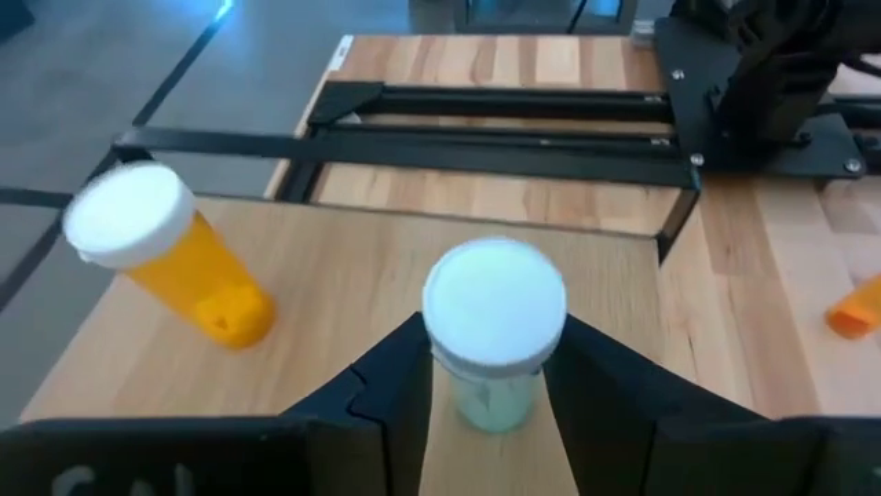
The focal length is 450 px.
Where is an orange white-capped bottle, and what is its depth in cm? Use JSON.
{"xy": [139, 232], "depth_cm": 9.5}
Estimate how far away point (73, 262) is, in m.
1.435
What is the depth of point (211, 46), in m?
2.107
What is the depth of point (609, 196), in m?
0.351
